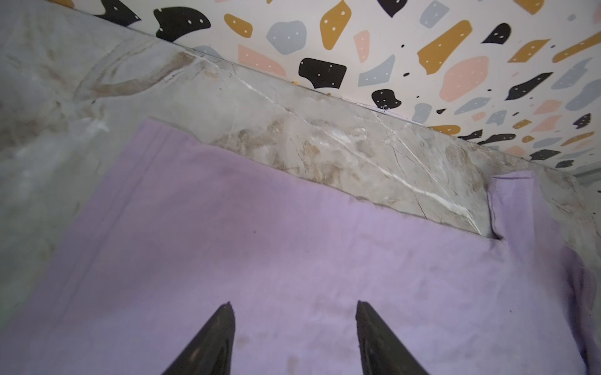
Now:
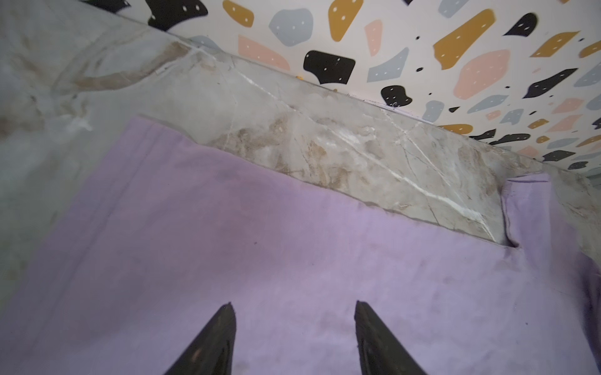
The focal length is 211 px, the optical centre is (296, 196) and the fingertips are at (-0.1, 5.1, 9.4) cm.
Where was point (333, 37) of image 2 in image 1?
[325, 46]
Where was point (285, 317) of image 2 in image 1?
[282, 298]
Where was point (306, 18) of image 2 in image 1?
[300, 29]
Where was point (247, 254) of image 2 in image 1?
[247, 242]
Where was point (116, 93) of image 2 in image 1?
[130, 98]
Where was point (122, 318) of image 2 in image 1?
[138, 295]
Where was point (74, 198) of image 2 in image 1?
[94, 190]
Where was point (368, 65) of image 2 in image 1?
[359, 71]
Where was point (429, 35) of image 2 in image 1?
[413, 43]
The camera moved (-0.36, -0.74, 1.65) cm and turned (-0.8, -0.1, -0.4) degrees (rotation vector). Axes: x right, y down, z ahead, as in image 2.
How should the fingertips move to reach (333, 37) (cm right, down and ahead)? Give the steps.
Same point in image 1: (325, 46)
Lens distortion: small
Corrected for the turn = (325, 46) rotated by (0.8, 0.1, 0.4) degrees = (327, 42)
Shift in x = 327 - 333 = -6 px, too small to triangulate
Depth ≈ 20.2 cm
Right of the camera ≈ 3.5 cm
Down from the camera ≈ -14.3 cm
From the fingertips = (right, down, depth) - fingertips = (3.5, -14.3, 20.2) - (-0.1, 5.1, 9.4) = (3.6, -19.4, 10.8) cm
Is that point where the fingertips would close? no
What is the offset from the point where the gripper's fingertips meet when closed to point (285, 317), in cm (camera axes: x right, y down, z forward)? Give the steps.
Same point in image 1: (282, 298)
Lens distortion: small
Corrected for the turn = (282, 298) rotated by (0.8, 0.1, 0.4) degrees = (282, 294)
Shift in y = 294 - 317 = -23 px
Pixels from centre = 294 - 196 = 98 px
Depth = (focal length * move down - pixels from centre * move ahead) / shift = (211 * (-0.74) - 98 * 1.65) / (-23) = (-156.14 - 161.7) / (-23) = -317.84 / (-23) = 13.8 cm
Right of the camera ≈ -0.7 cm
Down from the camera ≈ 7.4 cm
From the fingertips = (right, down, depth) - fingertips = (-0.7, 7.4, 13.8) - (-0.1, 5.1, 9.4) = (-0.6, 2.3, 4.4) cm
Is that point where the fingertips would close? no
